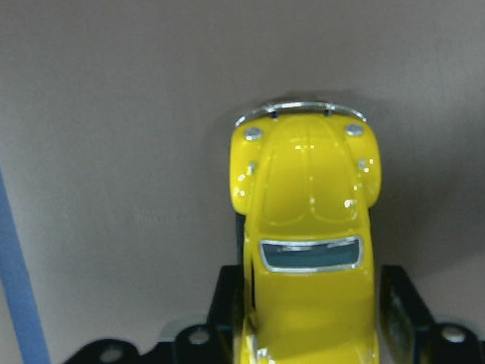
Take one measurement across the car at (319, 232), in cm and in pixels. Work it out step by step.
Physical span ≈ 4.0 cm
Edges: (242, 232), (370, 232)
Span in pixels = 370 - 242 = 128 px
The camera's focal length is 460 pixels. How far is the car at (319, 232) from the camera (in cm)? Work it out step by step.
Distance from the camera = focal length × physical span / span in pixels = 460 × 4.0 / 128 = 14.4 cm
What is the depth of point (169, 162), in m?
0.171
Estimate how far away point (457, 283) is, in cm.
18.2
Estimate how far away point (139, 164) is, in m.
0.171
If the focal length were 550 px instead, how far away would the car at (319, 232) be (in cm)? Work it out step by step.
Distance from the camera = focal length × physical span / span in pixels = 550 × 4.0 / 128 = 17.2 cm
